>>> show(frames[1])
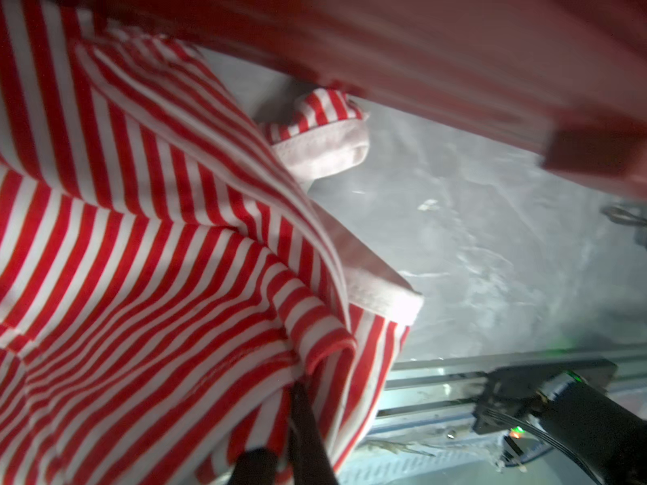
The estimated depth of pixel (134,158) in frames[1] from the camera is 9.3 centimetres.
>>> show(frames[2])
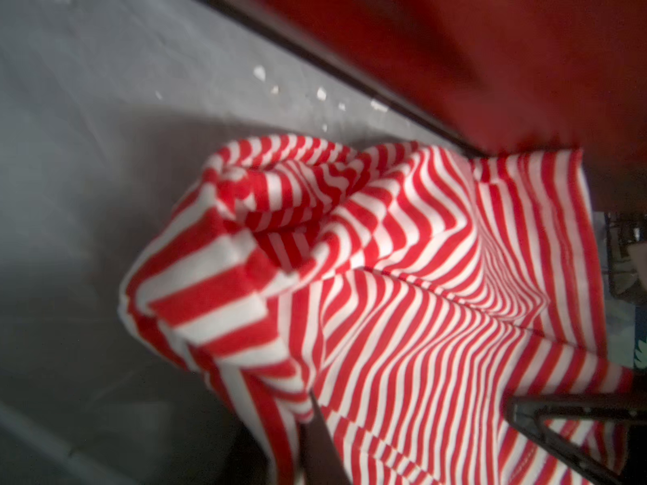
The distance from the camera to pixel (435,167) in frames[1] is 19.1 centimetres.
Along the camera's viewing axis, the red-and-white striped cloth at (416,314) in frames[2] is 13.2 centimetres out.
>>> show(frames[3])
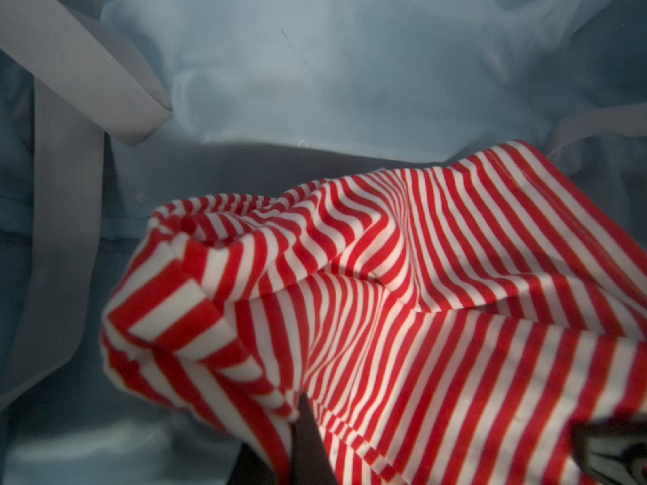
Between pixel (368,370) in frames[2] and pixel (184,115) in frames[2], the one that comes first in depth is pixel (184,115) in frames[2].
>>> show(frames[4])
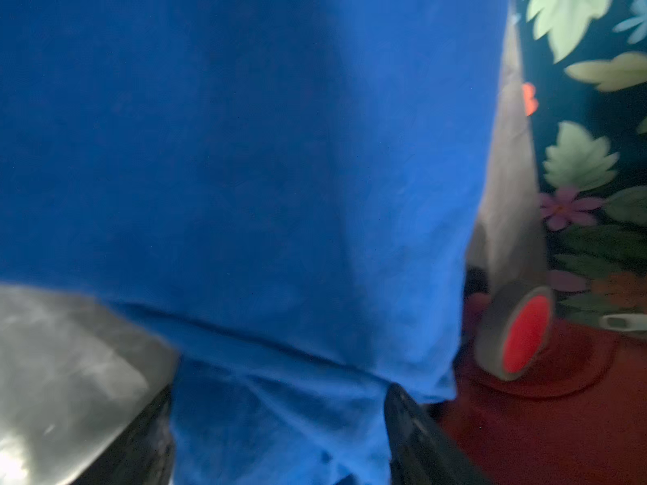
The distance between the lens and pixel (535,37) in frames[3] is 24.1 centimetres.
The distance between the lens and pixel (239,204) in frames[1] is 10.4 centimetres.
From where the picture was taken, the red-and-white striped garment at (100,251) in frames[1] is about 10.2 centimetres away.
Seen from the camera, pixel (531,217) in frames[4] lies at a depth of 31.1 centimetres.
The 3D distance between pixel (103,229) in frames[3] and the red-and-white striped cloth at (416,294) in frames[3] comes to 15.6 centimetres.
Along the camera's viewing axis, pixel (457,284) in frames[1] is 23.6 centimetres out.
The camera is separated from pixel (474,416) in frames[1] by 30.4 centimetres.
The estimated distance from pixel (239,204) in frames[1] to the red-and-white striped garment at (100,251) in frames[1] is 6.2 centimetres.
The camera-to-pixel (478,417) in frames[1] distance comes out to 29.4 centimetres.
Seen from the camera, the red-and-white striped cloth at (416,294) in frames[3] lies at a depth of 14.2 centimetres.
